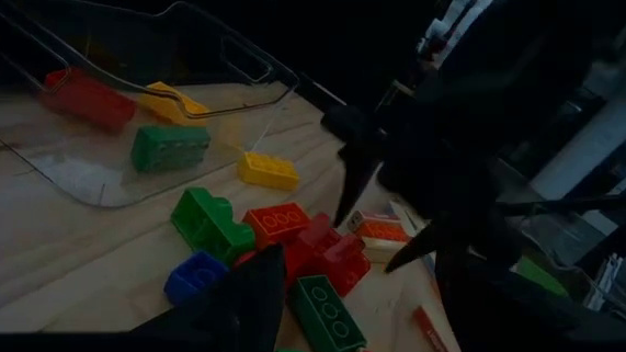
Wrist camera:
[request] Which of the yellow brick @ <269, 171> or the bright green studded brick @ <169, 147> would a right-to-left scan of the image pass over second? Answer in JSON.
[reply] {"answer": "the bright green studded brick"}
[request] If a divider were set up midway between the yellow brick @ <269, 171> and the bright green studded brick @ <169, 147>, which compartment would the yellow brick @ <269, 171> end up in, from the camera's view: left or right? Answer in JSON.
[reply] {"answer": "right"}
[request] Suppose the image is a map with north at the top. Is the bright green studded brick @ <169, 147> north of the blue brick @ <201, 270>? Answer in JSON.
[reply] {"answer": "yes"}
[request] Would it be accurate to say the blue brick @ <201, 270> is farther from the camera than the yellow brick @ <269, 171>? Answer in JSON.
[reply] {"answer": "no"}
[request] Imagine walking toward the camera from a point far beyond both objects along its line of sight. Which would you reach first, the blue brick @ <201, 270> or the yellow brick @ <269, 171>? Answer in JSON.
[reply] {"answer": "the yellow brick"}
